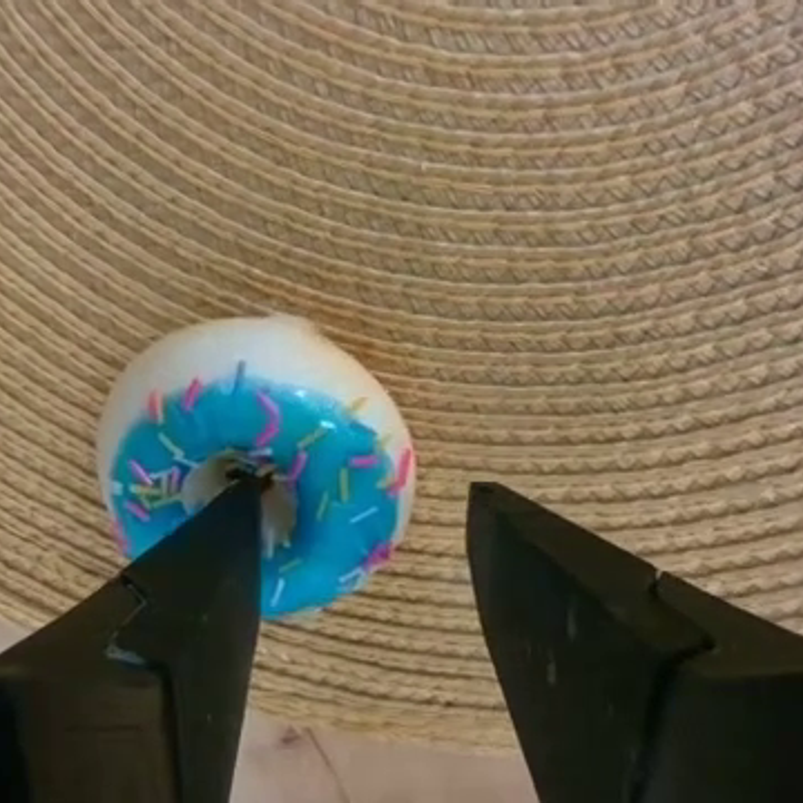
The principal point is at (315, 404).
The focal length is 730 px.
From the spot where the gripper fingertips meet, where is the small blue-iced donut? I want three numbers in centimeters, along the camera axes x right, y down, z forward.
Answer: (-1.0, -0.2, -0.6)
